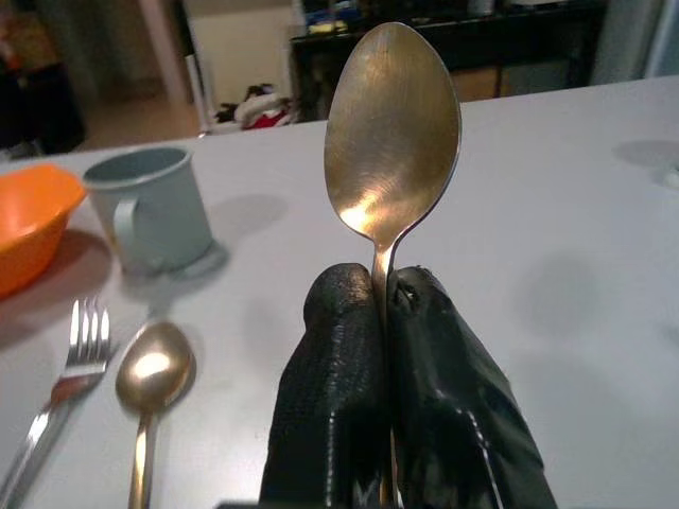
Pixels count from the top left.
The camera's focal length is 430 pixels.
Query: The grey mug seen at <149, 206> — depth in centimeters? Round it. Reply in plain English.
Result: Seen from the camera, the grey mug seen at <149, 206> lies at a depth of 30 cm.
Query: The silver fork seen at <70, 361> — depth in centimeters? Round it. Reply in plain English.
Result: Seen from the camera, the silver fork seen at <70, 361> lies at a depth of 25 cm.
Query: The gold metal spoon seen at <392, 138> — depth in centimeters? Round it. Reply in plain English.
Result: Seen from the camera, the gold metal spoon seen at <392, 138> lies at a depth of 11 cm.
Query: Does the grey mug seen at <149, 206> fit in 10 cm of space side to side?
Result: Yes.
